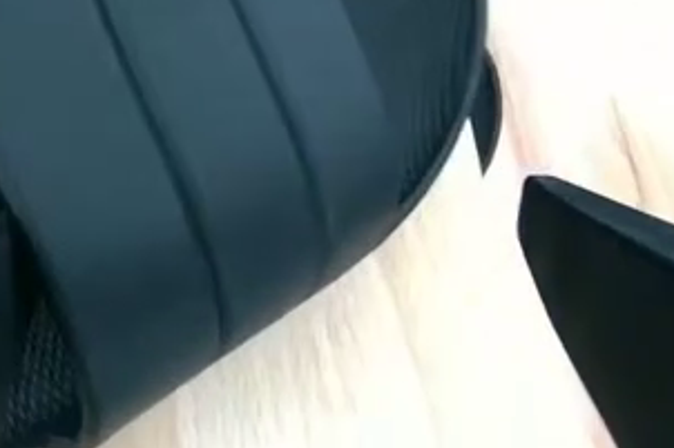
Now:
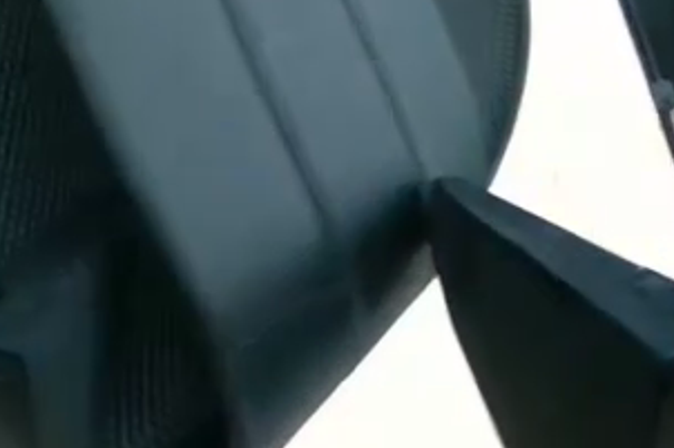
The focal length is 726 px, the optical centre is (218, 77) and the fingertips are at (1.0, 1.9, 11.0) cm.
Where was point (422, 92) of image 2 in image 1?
[319, 90]
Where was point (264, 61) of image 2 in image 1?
[138, 66]
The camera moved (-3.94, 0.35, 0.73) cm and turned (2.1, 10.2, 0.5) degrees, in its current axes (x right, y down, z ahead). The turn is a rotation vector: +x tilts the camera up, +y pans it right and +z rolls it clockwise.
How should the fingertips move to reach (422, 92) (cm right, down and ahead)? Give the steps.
Match in image 1: (319, 90)
Lens distortion: small
Corrected for the turn = (319, 90) rotated by (-2.1, -10.2, -0.5) degrees = (189, 116)
Shift in x = 189 - 422 = -233 px
Pixels from centre = 189 - 218 = -29 px
Depth = (focal length * move right - pixels from centre * move ahead) / shift = (726 * (-3.94) - (-29) * 0.73) / (-233) = (-2860.44 - (-21.17)) / (-233) = -2839.27 / (-233) = 12.2 cm
Right of the camera = (x - centre x) * depth / focal length = (422 - 218) * 12.2 / 726 = 3.4 cm
Down from the camera = (y - centre y) * depth / focal length = (92 - 77) * 12.2 / 726 = 0.3 cm
Offset = (right, down, depth) - fingertips = (3.4, 0.3, 12.2) - (1.0, 1.9, 11.0) = (2.4, -1.6, 1.2) cm
Between the fingers? no
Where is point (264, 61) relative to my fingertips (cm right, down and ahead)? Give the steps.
Match in image 1: (138, 66)
Lens distortion: small
Corrected for the turn = (138, 66) rotated by (-2.1, -10.2, -0.5) degrees = (3, 94)
Shift in x = 3 - 264 = -261 px
Pixels from centre = 3 - 218 = -215 px
Depth = (focal length * move right - pixels from centre * move ahead) / shift = (726 * (-3.94) - (-215) * 0.73) / (-261) = (-2860.44 - (-156.95)) / (-261) = -2703.49 / (-261) = 10.4 cm
Right of the camera = (x - centre x) * depth / focal length = (264 - 218) * 10.4 / 726 = 0.7 cm
Down from the camera = (y - centre y) * depth / focal length = (61 - 77) * 10.4 / 726 = -0.2 cm
Offset = (right, down, depth) - fingertips = (0.7, -0.2, 10.4) - (1.0, 1.9, 11.0) = (-0.3, -2.1, -0.6) cm
Between the fingers? no
